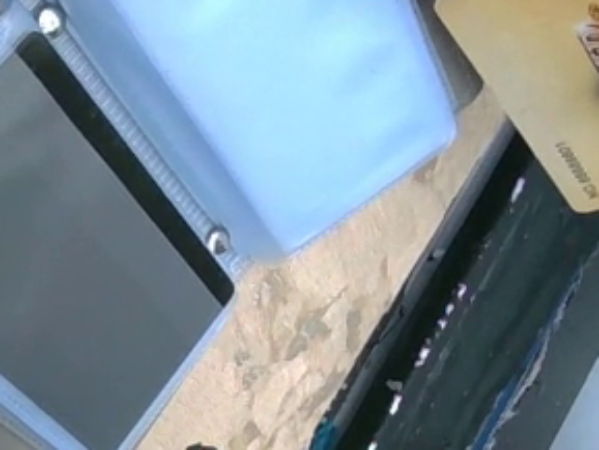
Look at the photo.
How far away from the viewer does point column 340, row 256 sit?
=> 10.7 in
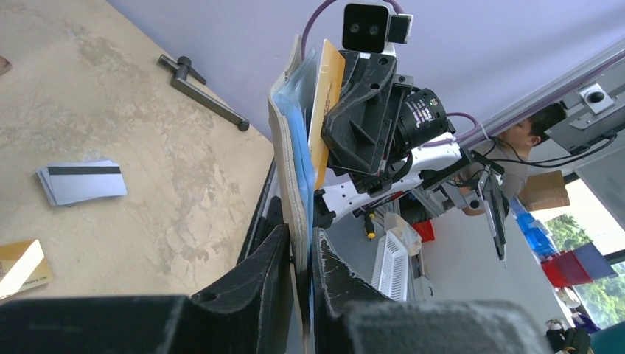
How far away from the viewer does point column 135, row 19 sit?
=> 26.9 in
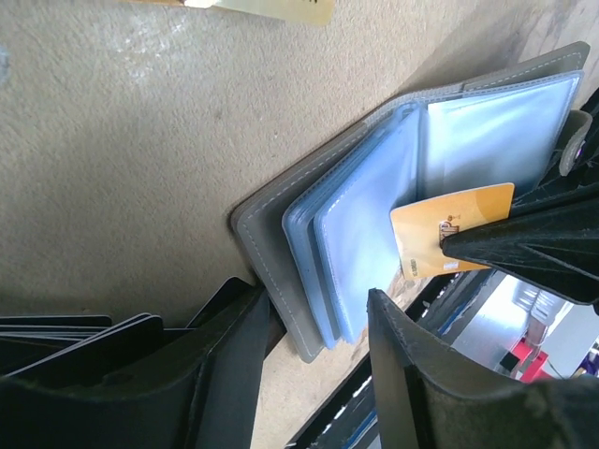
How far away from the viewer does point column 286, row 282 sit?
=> 6.0 in
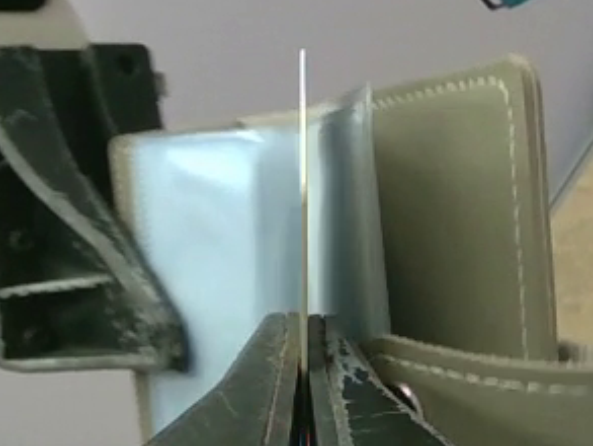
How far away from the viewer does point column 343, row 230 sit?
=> 5.4 in
